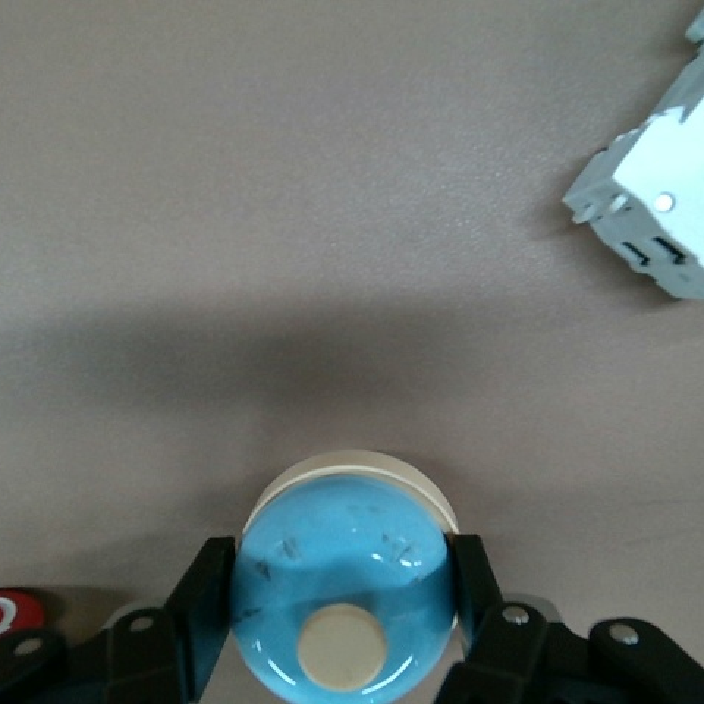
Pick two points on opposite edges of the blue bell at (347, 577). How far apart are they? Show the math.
Real span: about 5.3 cm
Endpoints: (232, 577), (452, 577)
Apparent span = 452 - 232 = 220 px
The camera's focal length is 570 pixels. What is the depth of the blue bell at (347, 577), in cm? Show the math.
Depth = focal length * real span / apparent span = 570 * 5.3 / 220 = 13.7 cm
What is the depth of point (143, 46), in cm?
14.6
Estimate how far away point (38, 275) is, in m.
0.154
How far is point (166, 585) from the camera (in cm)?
16.4
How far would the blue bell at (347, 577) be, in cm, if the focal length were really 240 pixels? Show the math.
Depth = focal length * real span / apparent span = 240 * 5.3 / 220 = 5.8 cm
